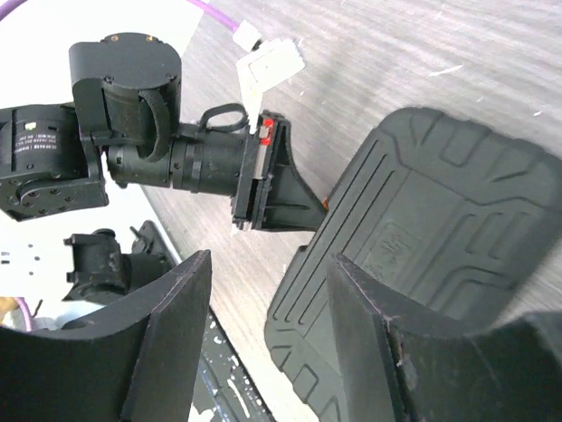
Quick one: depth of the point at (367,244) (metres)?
Looks like 0.266 metres.
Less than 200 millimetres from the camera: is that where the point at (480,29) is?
No.
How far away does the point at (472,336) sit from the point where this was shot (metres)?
0.042 metres from the camera.
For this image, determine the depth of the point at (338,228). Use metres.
Estimated at 0.284 metres.
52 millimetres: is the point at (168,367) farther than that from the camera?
Yes.
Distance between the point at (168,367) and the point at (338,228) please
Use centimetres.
Roughly 21.2 centimetres.
